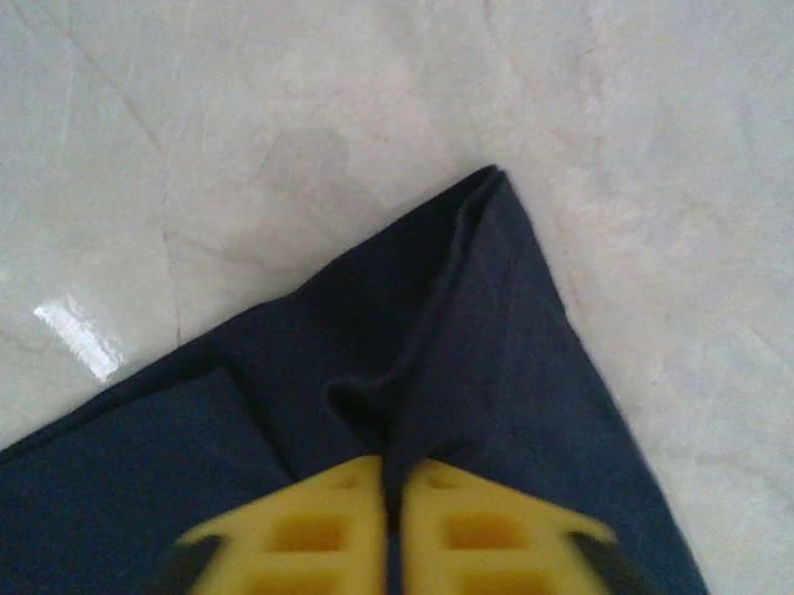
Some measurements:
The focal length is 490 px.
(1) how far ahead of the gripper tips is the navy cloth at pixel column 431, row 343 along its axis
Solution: Still 7.5 centimeters.
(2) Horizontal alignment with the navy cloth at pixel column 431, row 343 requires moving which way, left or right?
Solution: Right for the navy cloth at pixel column 431, row 343.
